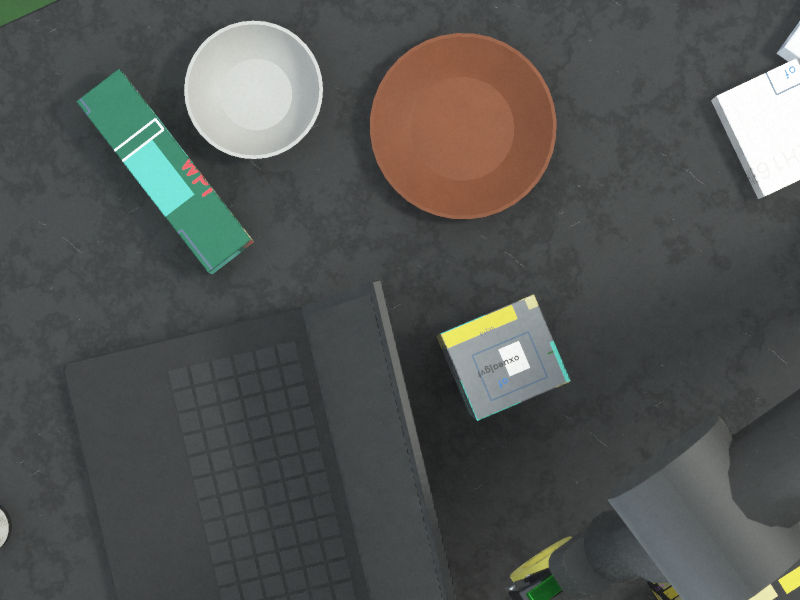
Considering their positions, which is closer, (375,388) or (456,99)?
(375,388)

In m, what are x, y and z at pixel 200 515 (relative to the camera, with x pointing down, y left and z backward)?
(0.183, 0.170, -1.700)

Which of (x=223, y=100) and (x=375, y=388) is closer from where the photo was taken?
(x=375, y=388)

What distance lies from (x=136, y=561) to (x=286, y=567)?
128 mm

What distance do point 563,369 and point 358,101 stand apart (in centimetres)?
34.0

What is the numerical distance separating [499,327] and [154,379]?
1.117 ft

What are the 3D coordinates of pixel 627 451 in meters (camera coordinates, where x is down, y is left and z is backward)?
(0.130, -0.195, -1.713)

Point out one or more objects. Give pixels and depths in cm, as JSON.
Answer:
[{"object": "bowl", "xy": [253, 89], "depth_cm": 171.8}]

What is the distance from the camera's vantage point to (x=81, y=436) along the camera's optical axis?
1.70 meters

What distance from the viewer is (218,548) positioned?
1699 millimetres

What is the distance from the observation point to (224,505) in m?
1.70

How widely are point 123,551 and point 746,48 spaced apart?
2.249 feet

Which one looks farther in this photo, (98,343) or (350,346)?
(98,343)

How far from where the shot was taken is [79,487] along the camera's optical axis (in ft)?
5.62

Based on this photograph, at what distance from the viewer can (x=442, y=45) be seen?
1702 mm

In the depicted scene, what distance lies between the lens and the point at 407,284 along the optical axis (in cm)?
171.7

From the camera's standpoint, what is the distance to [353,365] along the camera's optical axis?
5.264 ft

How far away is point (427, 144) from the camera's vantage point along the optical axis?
1.72 metres
